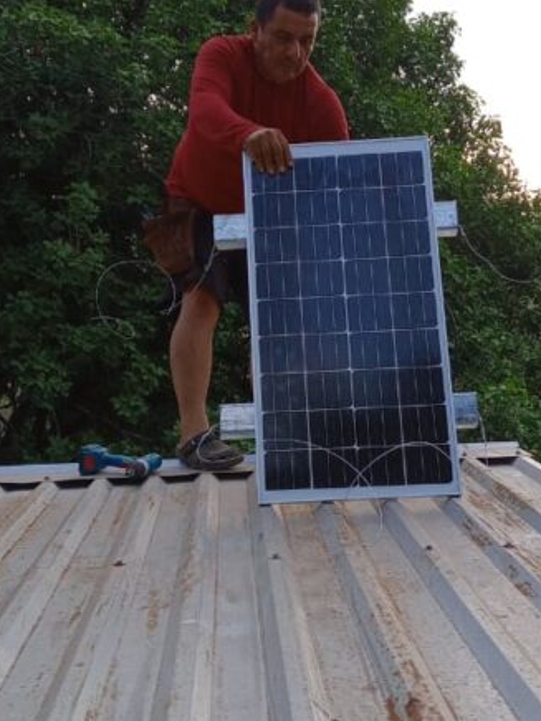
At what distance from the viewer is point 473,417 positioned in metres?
3.19

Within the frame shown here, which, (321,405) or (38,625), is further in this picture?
(321,405)

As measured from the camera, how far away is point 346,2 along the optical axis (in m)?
11.7

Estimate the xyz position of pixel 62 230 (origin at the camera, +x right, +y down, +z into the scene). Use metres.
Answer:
(-1.86, -1.16, 9.15)

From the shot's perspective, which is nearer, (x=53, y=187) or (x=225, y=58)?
(x=225, y=58)

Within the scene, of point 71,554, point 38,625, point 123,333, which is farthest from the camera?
point 123,333

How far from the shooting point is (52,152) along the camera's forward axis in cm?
931

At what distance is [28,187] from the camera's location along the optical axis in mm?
9531

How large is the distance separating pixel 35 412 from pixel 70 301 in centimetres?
131

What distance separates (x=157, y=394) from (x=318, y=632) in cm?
744

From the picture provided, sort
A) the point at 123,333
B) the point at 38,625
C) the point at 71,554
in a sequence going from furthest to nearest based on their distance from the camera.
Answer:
the point at 123,333
the point at 71,554
the point at 38,625

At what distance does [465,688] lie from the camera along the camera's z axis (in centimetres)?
177

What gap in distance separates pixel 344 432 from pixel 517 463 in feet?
2.83

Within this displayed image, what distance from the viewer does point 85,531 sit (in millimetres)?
2975

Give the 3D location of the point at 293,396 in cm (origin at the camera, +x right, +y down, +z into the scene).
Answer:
(7, 10, 311)

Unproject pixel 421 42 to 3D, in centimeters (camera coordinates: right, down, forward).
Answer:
(183, -390, 1273)

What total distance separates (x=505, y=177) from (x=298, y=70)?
911 cm

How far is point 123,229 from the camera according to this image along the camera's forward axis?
32.8ft

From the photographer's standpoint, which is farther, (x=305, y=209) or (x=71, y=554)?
(x=305, y=209)

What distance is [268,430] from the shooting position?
3065 millimetres

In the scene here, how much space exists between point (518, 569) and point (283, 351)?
1.10m

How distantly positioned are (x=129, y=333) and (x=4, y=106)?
233 cm

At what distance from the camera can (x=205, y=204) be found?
383 centimetres
